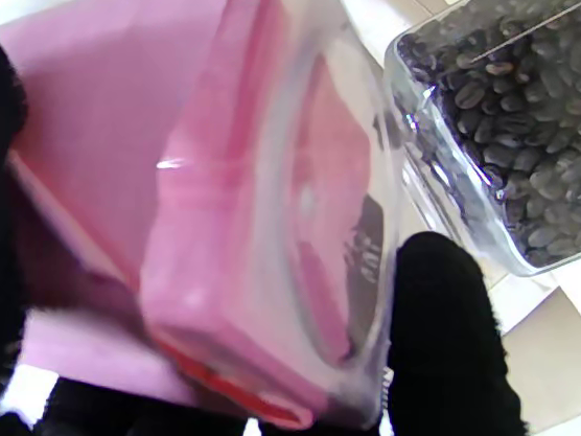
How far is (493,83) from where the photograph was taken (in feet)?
0.755

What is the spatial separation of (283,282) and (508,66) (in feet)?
0.600

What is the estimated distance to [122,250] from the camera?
69mm

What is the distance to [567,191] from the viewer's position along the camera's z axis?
232mm

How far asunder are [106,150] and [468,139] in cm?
18.1

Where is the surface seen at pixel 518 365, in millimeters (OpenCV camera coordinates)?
(185, 123, 544)

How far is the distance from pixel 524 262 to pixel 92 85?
0.210 m

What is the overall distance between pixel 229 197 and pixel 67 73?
34 mm

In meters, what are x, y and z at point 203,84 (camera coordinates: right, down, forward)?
(-0.011, -0.017, 0.073)

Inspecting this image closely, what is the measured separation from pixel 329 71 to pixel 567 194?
17.1 centimetres

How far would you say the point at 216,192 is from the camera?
0.226 feet

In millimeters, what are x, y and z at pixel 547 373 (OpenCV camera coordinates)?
(204, 127, 538)

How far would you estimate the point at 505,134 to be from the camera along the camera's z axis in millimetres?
229

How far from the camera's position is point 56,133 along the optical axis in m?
0.076

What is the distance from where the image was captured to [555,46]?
0.744ft

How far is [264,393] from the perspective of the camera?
3.09 inches

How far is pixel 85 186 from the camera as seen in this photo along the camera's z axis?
73 mm
